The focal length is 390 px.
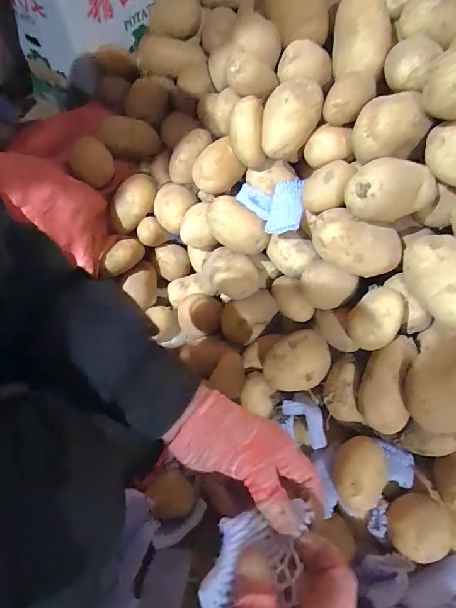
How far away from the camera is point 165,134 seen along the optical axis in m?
0.760

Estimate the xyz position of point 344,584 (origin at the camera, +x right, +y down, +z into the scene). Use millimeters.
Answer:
(78, 187, 256)

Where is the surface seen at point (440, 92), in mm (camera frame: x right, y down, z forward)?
(242, -241, 439)

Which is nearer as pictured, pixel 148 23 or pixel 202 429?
pixel 202 429

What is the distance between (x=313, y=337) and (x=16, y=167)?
526 mm

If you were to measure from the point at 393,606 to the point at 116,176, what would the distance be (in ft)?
2.598

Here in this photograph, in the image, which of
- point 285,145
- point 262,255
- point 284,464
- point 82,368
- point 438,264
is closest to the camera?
point 82,368

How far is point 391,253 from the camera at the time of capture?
1.706ft

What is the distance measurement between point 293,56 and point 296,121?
13.7cm

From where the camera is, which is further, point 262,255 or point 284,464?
point 262,255

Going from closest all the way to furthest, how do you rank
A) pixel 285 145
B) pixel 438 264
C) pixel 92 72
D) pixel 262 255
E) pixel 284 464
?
pixel 284 464 < pixel 438 264 < pixel 285 145 < pixel 262 255 < pixel 92 72

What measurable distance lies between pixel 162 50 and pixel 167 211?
0.324 m

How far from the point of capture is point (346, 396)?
1.817 feet

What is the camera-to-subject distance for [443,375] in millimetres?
451

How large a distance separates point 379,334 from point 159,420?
0.310m

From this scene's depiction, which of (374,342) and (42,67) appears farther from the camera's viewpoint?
(42,67)

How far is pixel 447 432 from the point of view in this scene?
0.480 meters

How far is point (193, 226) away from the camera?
635mm

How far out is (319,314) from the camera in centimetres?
57.4

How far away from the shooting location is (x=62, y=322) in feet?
1.004

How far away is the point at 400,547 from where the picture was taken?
491 mm

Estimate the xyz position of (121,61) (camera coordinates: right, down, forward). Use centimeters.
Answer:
(-21.2, -48.5, 77.0)

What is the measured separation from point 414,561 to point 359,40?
2.305 ft
